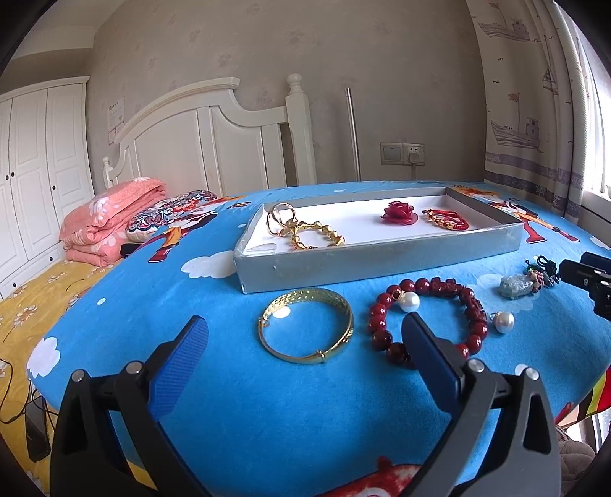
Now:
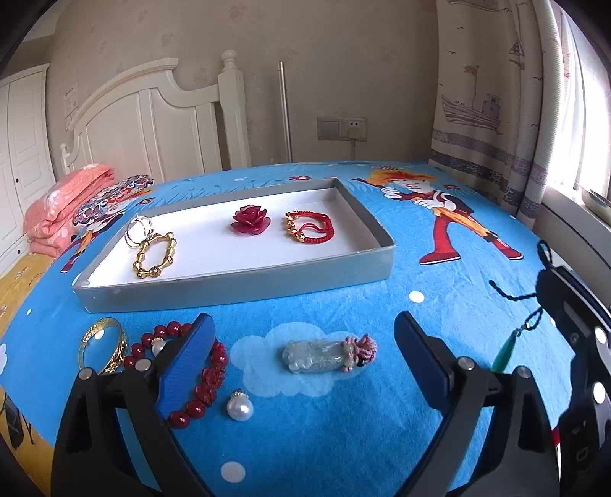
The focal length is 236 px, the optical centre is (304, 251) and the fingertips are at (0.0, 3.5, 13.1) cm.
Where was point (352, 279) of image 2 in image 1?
[501, 248]
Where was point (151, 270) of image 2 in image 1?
[332, 246]
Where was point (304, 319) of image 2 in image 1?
[490, 272]
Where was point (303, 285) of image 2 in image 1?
[477, 252]
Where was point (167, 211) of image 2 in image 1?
[303, 204]
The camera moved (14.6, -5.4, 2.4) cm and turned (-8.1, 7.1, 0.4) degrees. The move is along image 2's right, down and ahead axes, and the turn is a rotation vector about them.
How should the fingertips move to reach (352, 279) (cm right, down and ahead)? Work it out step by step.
Match in image 1: (501, 248)
Lens distortion: too large to triangulate
Estimated depth ≈ 17.6 cm
Right of the camera = (x − centre x) × depth ÷ focal length = (352 − 304) × 17.6 ÷ 236 = 3.6 cm
Down from the camera = (y − centre y) × depth ÷ focal length = (279 − 251) × 17.6 ÷ 236 = 2.1 cm
From the fingertips = (right, down, depth) − fingertips = (3.6, 2.1, 17.6) − (0.0, 3.5, 13.1) = (3.6, -1.4, 4.5) cm
Is that point where the fingertips would close? no
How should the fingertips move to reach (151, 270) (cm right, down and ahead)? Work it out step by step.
Match in image 1: (332, 246)
Lens distortion: too large to triangulate
Estimated depth ≈ 19.5 cm
Right of the camera ≈ -15.0 cm
Down from the camera ≈ 1.9 cm
From the fingertips = (right, down, depth) − fingertips = (-15.0, 1.9, 19.5) − (0.0, 3.5, 13.1) = (-15.0, -1.6, 6.4) cm
Is that point where the fingertips would close? no
